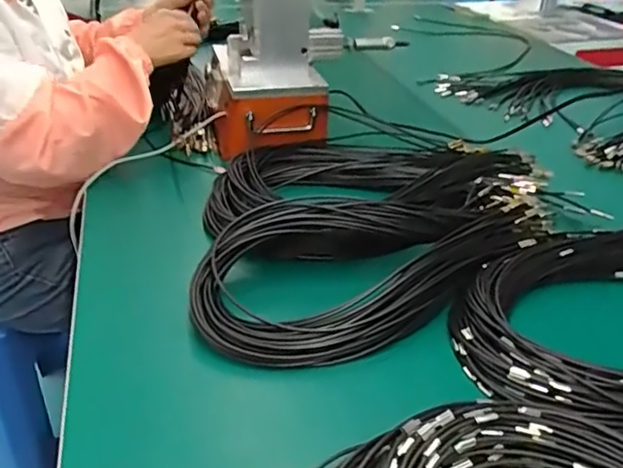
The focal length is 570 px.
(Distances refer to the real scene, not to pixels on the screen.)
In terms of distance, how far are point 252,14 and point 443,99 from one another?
527 millimetres

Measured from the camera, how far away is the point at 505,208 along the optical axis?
0.727 metres

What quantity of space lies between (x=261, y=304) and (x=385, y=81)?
0.656 meters

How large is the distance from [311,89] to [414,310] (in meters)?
0.464

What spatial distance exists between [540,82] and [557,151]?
1.312 ft

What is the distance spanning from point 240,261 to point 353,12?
1690 millimetres

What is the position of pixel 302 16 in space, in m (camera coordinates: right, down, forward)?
(-0.015, -0.349, 0.925)

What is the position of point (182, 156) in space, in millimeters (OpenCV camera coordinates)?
(-212, -126, 951)

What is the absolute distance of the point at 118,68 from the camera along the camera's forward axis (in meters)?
0.814

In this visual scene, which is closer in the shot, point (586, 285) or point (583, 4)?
point (586, 285)

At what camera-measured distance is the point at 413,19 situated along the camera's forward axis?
201.5 cm

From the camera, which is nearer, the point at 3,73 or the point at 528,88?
the point at 3,73

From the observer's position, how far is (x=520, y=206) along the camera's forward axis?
74.6 cm

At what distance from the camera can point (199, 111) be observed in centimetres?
102.3

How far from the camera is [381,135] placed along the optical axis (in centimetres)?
99.5

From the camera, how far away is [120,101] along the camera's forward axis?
0.824 metres

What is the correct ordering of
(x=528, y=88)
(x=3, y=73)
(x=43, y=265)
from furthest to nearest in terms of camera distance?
(x=528, y=88)
(x=43, y=265)
(x=3, y=73)

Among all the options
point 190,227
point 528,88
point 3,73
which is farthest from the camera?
point 528,88

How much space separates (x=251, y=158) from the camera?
851 mm

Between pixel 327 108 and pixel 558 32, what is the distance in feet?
4.385

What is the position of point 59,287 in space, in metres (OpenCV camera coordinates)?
(-0.409, 0.086, 0.946)

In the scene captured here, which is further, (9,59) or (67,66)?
(67,66)

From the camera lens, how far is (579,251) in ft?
2.227
